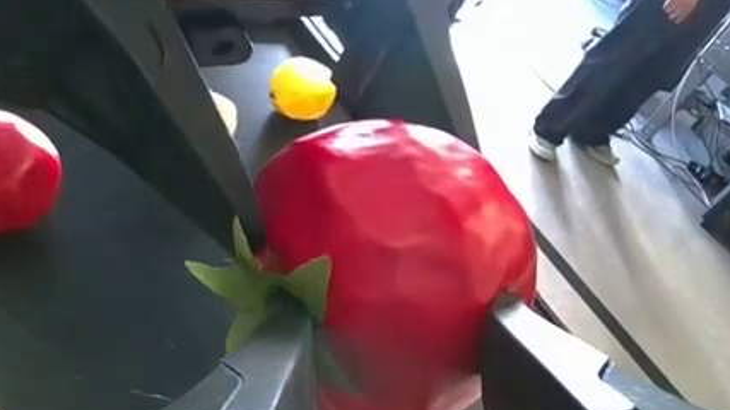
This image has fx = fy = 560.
The range from the camera to the surface at 81,183 is 36.7 cm.
In this photo, of the surface at 342,318 and the surface at 600,397, the one closer to the camera is the surface at 600,397.
The surface at 674,229 lies at roughly 246.6 cm from the camera.
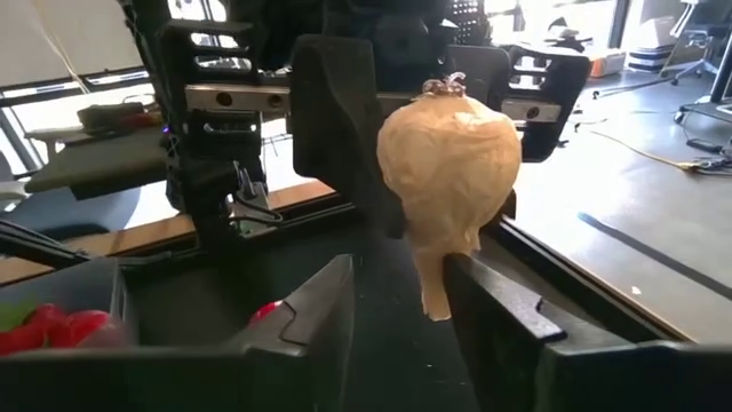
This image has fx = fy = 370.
The range from the camera to the surface at 710,158 is 249.9 cm.
In this photo, of the surface at 138,256 and the surface at 631,337, the one closer to the camera is the surface at 631,337.
The surface at 638,123 lies at roughly 318.5 cm from the camera.
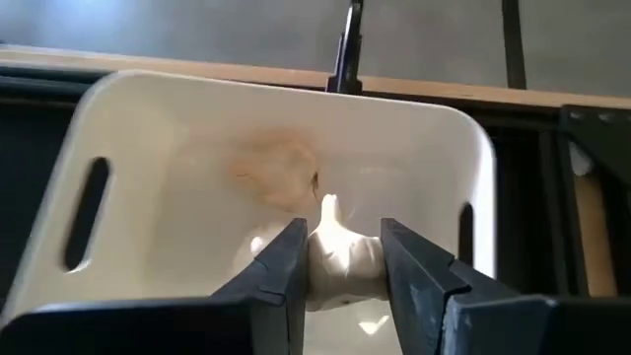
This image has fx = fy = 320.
The range from the camera to the surface at 113,274 is 17.9 cm.
In this photo, of the surface at 256,145 and the surface at 445,97, the one closer to the camera is the surface at 256,145.
The surface at 217,104 lies at roughly 16.7 cm from the camera.
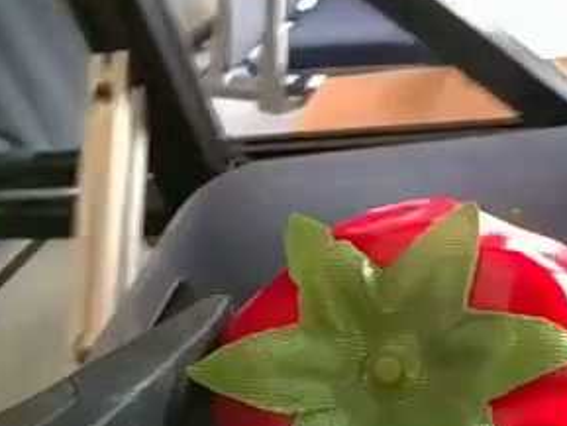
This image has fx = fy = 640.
The range from the camera to the surface at 379,393 is 7.9 cm.
In this photo, of the surface at 2,399 and the surface at 48,254, the one closer to the camera is the surface at 2,399.
The surface at 279,417 lies at roughly 8.2 cm from the camera.
